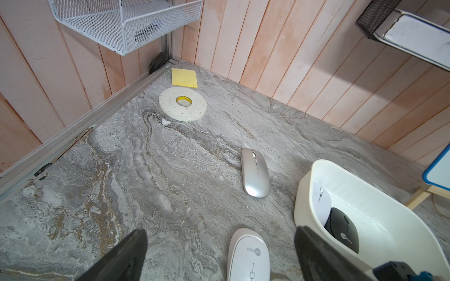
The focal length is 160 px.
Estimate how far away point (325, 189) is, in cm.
33.7
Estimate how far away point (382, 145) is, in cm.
59.3
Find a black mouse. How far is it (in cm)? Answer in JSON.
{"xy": [343, 228], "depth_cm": 27.9}
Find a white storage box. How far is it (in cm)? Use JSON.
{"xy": [302, 194], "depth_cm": 29.1}
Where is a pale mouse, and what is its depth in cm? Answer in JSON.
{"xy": [248, 255], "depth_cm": 21.7}
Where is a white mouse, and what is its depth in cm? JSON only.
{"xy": [321, 197], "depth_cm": 31.3}
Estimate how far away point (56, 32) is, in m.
0.268
